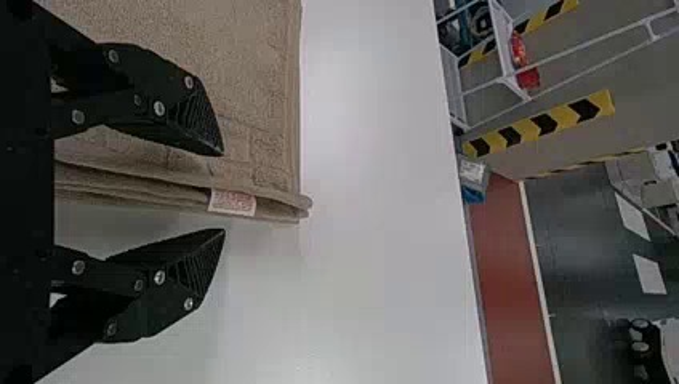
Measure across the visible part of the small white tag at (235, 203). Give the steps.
Actual size ≈ 3.0 cm
Edges: (209, 199), (255, 206)
Size in the image = √((255 − 209)² + (206 − 199)²) = 47 px
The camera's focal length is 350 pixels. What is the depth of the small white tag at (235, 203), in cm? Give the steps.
Depth = focal length × actual size ÷ size in the image = 350 × 3.0 ÷ 47 = 22.3 cm
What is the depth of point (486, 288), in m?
2.036
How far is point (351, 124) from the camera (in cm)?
34.9
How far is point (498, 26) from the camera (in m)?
1.827
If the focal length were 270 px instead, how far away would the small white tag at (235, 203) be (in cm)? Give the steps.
Depth = focal length × actual size ÷ size in the image = 270 × 3.0 ÷ 47 = 17.2 cm
